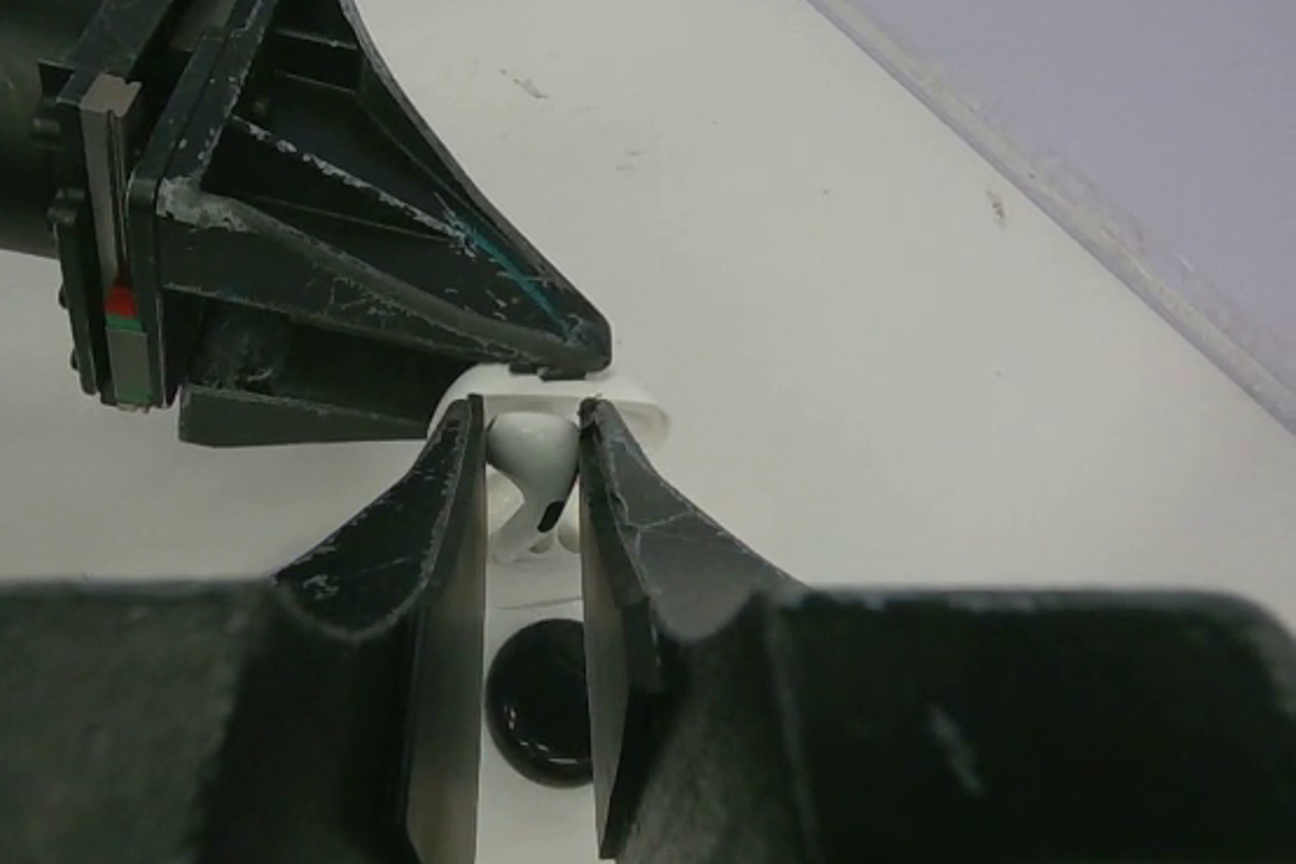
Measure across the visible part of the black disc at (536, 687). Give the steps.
Actual span ≈ 4.4 cm
Endpoints: (533, 625), (541, 783)
Span in pixels = √((541 - 533)² + (783 - 625)²) = 158 px
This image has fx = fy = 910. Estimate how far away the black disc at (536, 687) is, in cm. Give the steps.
Distance = focal length · actual span / span in pixels = 910 · 4.4 / 158 = 25.3 cm
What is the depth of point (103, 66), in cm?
14.6
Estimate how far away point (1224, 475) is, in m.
0.458
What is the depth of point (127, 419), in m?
0.302
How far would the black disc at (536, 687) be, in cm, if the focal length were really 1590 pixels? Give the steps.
Distance = focal length · actual span / span in pixels = 1590 · 4.4 / 158 = 44.3 cm
